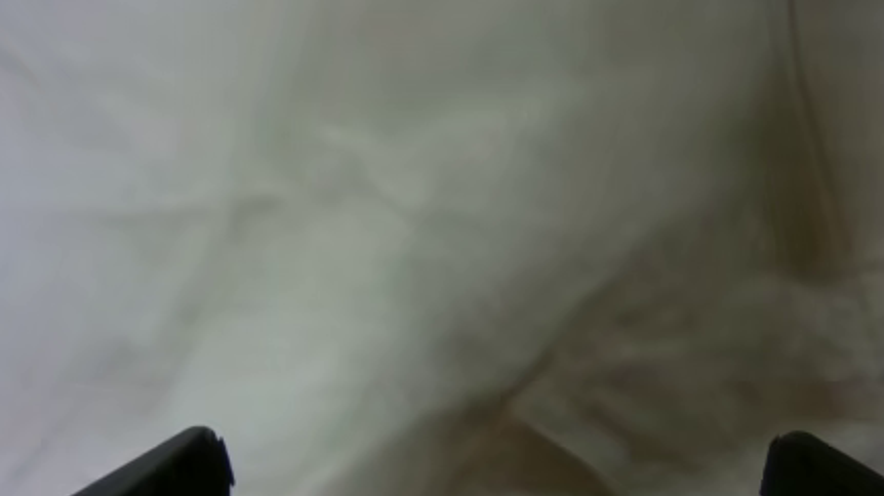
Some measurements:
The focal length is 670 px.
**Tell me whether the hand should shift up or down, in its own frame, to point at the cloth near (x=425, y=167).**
Move up.

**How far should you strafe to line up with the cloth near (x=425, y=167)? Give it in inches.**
About 0.6 inches to the left, I think.

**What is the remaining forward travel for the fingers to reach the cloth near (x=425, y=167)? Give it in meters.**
0.070 meters more.

